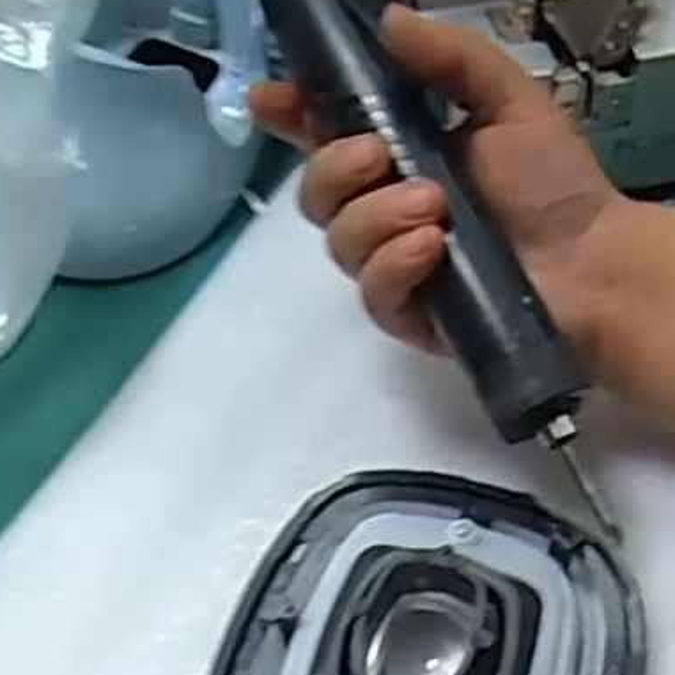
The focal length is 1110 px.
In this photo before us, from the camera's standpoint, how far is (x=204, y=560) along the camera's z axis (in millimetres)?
401

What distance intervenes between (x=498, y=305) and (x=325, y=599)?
0.111m

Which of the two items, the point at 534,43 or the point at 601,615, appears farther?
the point at 534,43

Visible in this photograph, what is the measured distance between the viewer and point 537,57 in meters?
0.462

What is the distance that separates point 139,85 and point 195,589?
219mm

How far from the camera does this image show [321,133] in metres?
0.405

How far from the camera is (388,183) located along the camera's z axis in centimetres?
35.7

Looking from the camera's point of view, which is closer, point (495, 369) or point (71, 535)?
point (495, 369)

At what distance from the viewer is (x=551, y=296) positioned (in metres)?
0.365

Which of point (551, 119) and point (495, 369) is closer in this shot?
point (495, 369)

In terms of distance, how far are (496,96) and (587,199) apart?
4.5 cm

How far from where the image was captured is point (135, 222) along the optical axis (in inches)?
20.25

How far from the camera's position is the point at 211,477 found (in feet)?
1.359

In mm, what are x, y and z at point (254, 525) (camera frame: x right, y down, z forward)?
(-30, 69, 411)

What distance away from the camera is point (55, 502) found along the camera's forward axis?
0.415 m

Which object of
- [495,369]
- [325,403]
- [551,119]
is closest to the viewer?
[495,369]

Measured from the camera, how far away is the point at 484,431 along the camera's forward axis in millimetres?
417

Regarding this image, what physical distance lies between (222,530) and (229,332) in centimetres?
9.3

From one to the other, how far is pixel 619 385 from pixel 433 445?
0.253 ft

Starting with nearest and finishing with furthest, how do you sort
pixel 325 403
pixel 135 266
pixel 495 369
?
1. pixel 495 369
2. pixel 325 403
3. pixel 135 266

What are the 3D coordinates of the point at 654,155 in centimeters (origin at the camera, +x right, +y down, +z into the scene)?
(14.5, -8.4, 50.2)

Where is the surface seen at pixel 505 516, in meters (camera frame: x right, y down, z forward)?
(0.059, 0.062, 0.382)

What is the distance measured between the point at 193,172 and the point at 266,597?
0.226 metres
